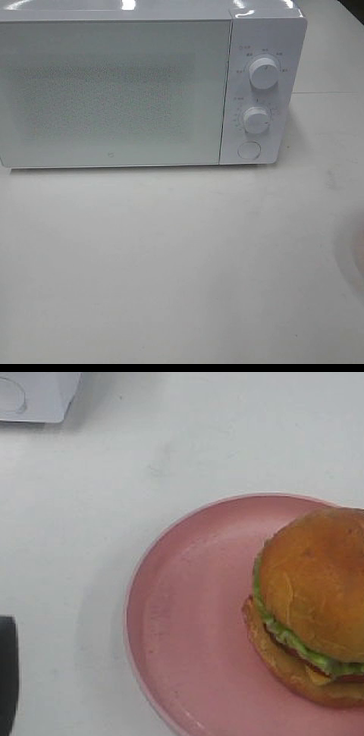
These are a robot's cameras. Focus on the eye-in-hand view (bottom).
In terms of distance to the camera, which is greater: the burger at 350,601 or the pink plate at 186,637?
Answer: the pink plate
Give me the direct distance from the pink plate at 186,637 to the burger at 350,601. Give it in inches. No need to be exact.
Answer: 5 inches
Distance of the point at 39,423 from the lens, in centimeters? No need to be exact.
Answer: 55 centimeters
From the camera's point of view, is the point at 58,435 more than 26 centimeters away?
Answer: yes
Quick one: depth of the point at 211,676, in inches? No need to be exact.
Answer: 15 inches
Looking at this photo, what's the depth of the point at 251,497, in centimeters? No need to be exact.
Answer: 45 centimeters
